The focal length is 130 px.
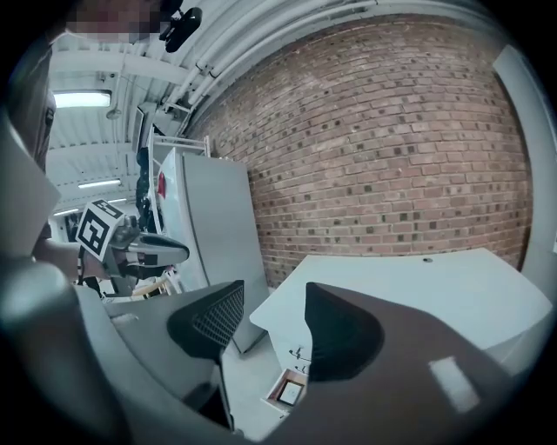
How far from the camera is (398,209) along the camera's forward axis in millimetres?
551

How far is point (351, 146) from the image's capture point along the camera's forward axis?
61.9 cm

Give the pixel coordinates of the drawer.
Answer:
(286, 391)

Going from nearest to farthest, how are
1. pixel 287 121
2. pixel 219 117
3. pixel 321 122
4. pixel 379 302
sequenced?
pixel 379 302, pixel 321 122, pixel 287 121, pixel 219 117

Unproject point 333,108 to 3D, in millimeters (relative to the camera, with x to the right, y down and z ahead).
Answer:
(330, -669, 608)

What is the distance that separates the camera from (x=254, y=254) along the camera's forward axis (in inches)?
39.37

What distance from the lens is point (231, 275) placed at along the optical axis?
79.1 centimetres

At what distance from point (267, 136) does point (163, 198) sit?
0.859 metres

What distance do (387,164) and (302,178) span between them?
1.641 feet

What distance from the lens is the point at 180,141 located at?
1.081 metres

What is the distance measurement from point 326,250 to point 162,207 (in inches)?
46.85

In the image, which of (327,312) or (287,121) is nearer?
(327,312)

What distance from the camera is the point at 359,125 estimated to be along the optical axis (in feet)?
1.857

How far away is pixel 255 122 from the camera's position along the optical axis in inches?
36.22

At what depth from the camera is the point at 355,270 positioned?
0.588m

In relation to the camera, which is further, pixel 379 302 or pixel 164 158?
pixel 164 158

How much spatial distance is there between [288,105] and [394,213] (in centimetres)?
96.1

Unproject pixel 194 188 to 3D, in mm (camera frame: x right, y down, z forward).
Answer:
(-445, -170, 619)
